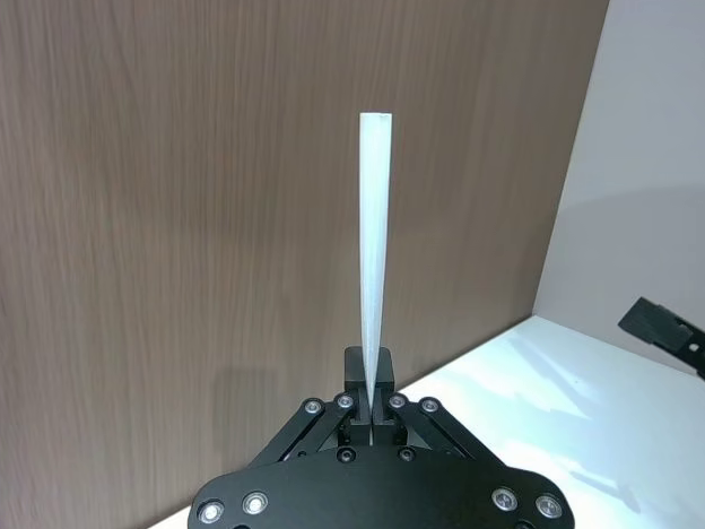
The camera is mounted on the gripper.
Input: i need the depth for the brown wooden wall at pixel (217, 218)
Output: 270 millimetres.
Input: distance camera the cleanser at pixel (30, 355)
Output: Cleanser not found.
